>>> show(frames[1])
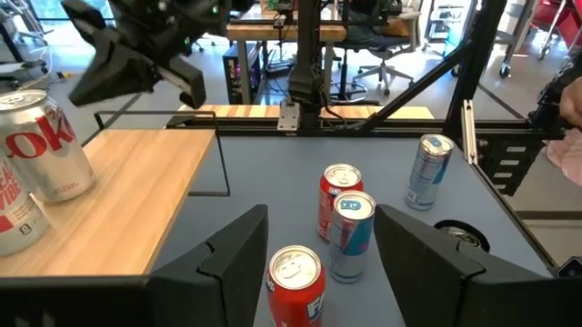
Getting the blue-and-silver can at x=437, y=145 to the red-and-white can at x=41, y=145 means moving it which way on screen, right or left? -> left
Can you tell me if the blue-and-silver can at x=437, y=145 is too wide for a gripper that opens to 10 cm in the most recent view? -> No
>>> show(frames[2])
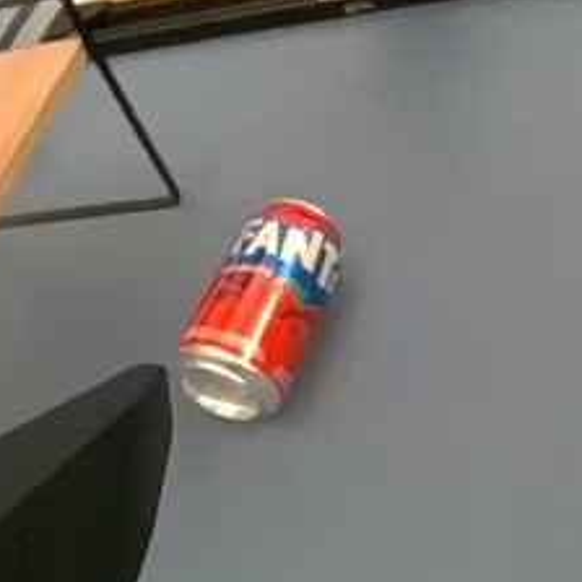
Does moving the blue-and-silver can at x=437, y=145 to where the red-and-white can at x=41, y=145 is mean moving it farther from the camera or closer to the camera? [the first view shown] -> closer
